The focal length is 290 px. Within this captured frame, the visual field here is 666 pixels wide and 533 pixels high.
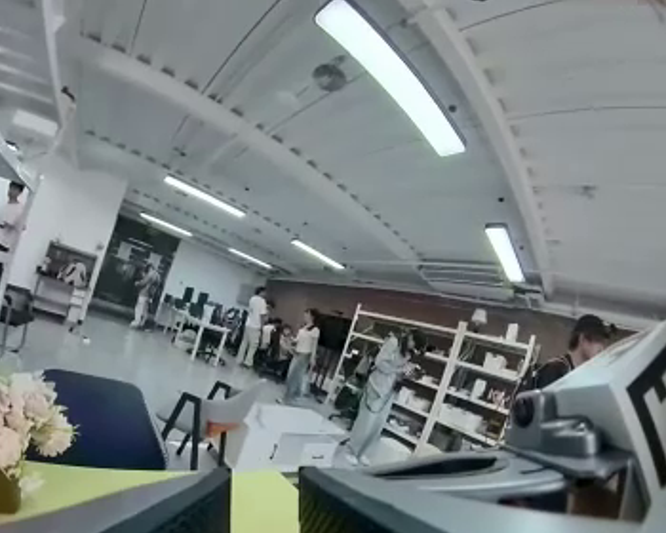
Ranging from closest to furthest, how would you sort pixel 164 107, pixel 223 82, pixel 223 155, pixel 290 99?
1. pixel 290 99
2. pixel 223 82
3. pixel 164 107
4. pixel 223 155

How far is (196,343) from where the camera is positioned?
4.34 metres

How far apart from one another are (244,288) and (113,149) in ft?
10.74

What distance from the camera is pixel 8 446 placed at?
132 mm

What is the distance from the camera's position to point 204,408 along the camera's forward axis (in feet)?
3.92

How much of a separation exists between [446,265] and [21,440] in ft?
15.89

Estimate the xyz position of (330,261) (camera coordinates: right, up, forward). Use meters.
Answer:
(-0.046, 0.089, 5.268)

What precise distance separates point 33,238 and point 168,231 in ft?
7.99

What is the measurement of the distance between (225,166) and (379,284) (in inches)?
130.53

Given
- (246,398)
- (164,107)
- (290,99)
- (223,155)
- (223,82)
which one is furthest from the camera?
(223,155)

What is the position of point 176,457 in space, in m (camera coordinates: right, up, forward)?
(-0.999, -1.247, 1.423)

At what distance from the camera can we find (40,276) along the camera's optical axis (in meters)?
3.21

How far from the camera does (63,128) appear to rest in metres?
1.24

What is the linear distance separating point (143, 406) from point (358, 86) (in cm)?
242.4

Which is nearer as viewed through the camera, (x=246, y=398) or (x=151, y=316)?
(x=246, y=398)

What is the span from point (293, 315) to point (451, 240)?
3.01 m

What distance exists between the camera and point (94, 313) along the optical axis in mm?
4115

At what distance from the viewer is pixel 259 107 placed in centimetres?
255.5

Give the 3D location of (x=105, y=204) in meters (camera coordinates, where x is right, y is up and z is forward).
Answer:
(-3.833, 1.279, 4.092)

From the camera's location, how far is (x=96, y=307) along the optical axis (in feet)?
13.61

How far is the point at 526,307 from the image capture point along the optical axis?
4.08m

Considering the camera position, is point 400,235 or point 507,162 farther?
point 400,235
